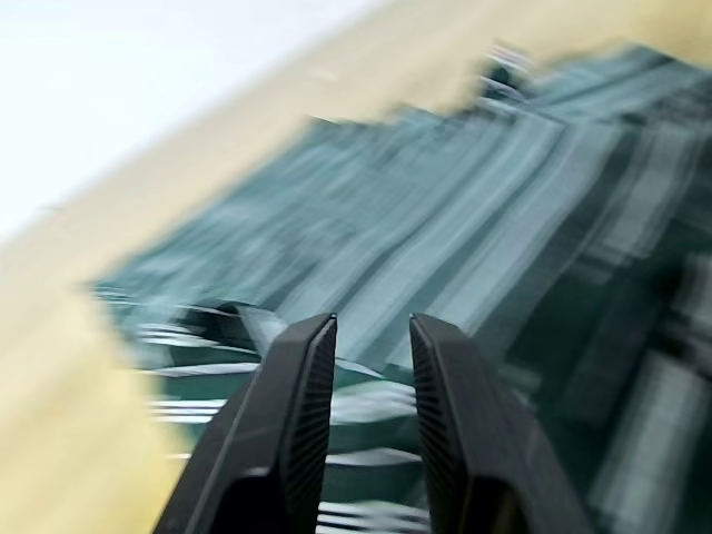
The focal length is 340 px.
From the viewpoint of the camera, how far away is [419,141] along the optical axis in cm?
30.5

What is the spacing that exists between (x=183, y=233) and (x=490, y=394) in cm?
34.6

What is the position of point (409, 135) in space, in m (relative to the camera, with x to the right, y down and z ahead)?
(0.047, -0.146, 0.322)

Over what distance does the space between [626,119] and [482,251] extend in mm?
158

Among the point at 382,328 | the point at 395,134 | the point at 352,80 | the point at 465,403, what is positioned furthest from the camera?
the point at 352,80

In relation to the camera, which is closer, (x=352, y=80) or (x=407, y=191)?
(x=407, y=191)

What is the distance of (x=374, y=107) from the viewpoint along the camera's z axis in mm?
404

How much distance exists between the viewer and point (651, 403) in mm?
132

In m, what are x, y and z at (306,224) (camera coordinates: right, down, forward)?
(-0.044, -0.052, 0.273)

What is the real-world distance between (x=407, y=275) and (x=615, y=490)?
0.130m

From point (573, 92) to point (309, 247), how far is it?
0.835 ft

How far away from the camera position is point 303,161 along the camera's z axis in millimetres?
355

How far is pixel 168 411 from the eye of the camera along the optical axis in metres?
0.184

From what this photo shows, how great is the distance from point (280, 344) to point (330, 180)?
0.260 metres

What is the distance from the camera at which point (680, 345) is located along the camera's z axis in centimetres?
14.0

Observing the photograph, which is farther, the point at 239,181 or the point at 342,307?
the point at 239,181

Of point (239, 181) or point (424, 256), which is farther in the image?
point (239, 181)

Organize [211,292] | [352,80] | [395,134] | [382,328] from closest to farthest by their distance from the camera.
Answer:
1. [382,328]
2. [211,292]
3. [395,134]
4. [352,80]

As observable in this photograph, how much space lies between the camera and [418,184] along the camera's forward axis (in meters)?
0.263

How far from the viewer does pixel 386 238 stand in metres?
0.231

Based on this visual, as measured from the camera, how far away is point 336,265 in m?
0.226

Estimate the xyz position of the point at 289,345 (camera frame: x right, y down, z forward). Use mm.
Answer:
(-16, 13, 74)
